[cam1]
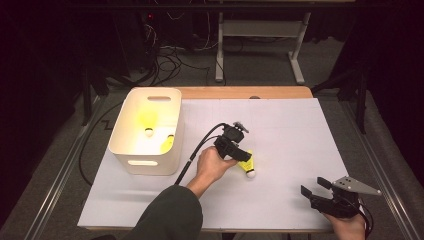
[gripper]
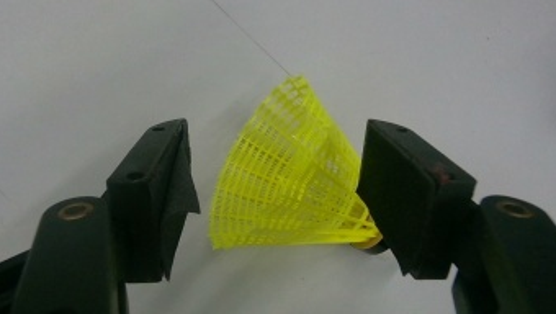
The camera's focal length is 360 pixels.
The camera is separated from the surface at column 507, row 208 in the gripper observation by 3 inches.
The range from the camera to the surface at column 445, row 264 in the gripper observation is 3 inches.
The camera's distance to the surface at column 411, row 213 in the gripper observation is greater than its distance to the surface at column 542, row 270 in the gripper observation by 1 inch.
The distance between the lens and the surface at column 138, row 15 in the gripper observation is 6 inches.
